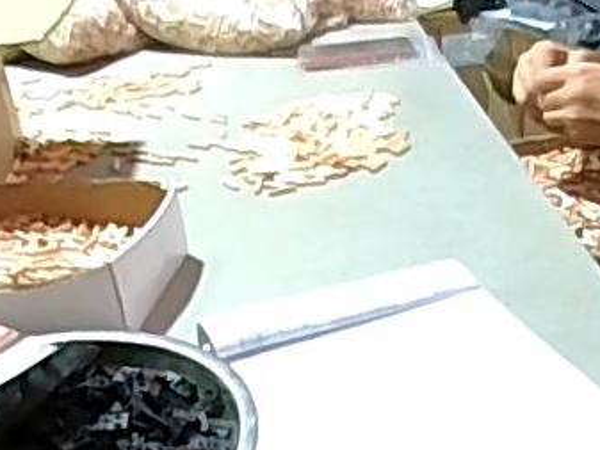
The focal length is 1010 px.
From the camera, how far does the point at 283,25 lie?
1.413 metres

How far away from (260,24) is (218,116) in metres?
0.250

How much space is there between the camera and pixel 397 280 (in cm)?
77.9

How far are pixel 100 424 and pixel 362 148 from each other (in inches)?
23.02

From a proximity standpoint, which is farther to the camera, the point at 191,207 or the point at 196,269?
the point at 191,207

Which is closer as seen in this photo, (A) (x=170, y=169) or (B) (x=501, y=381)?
(B) (x=501, y=381)

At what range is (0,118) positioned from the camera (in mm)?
1091

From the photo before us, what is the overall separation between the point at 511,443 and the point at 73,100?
0.892 metres

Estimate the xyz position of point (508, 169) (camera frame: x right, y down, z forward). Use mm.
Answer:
(202, -53, 974)

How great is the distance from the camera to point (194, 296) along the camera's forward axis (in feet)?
2.727

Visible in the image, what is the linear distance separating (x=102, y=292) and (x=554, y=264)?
34.7 centimetres

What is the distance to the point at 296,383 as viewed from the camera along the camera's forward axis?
668mm

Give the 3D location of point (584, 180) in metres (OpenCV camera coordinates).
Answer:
(0.322, -0.050, 1.133)

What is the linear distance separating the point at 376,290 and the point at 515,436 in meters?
0.190

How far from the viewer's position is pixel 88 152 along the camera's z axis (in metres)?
1.139

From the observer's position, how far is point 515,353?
2.260ft

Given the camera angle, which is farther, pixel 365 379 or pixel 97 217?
pixel 97 217

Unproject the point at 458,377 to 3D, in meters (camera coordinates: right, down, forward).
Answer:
(0.107, 0.103, 0.673)

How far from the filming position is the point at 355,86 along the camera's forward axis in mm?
1263

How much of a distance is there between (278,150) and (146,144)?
6.54 inches

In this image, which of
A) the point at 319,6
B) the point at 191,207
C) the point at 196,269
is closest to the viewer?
the point at 196,269

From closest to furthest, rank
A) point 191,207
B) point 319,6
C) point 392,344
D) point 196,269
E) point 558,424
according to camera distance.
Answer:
point 558,424 → point 392,344 → point 196,269 → point 191,207 → point 319,6

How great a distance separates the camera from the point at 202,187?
102.2cm
